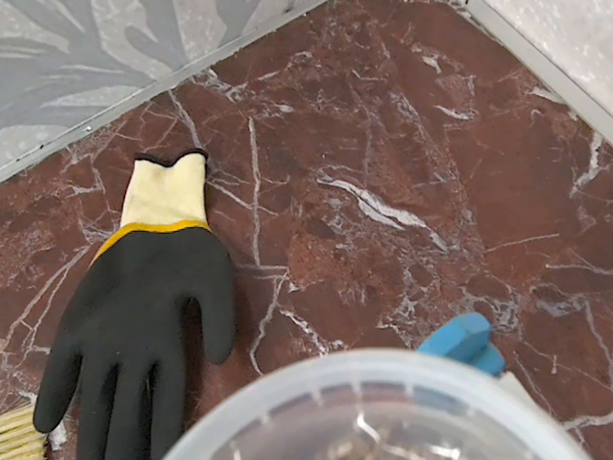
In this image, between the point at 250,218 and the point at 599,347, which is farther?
the point at 250,218

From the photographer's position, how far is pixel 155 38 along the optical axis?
635 mm

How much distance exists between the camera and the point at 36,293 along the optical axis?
1.694ft

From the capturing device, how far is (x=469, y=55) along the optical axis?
552mm

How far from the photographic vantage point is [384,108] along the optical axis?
540 mm

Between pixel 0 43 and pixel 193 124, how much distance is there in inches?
6.81

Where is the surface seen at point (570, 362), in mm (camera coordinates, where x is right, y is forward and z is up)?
(185, 410, -86)

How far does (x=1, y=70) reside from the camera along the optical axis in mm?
586

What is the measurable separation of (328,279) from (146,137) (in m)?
0.218

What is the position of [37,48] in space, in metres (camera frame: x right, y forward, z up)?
(-0.236, 0.587, 0.153)

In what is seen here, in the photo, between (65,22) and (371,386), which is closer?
(371,386)

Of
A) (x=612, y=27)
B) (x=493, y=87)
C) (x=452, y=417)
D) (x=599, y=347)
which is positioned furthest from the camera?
(x=493, y=87)

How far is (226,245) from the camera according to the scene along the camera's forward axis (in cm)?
50.4

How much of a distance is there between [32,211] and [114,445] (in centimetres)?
22.3

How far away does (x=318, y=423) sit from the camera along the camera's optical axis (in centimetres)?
8.3

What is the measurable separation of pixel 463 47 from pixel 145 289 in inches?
13.44

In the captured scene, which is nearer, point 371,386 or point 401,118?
point 371,386

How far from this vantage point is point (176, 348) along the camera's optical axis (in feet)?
1.456

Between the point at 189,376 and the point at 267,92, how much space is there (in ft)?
0.816

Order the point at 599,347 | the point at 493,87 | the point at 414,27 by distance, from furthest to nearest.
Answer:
the point at 414,27, the point at 493,87, the point at 599,347

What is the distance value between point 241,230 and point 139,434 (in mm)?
161

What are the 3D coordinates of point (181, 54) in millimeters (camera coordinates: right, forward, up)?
(-126, 660, 171)

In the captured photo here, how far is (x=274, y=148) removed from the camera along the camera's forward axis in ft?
1.776
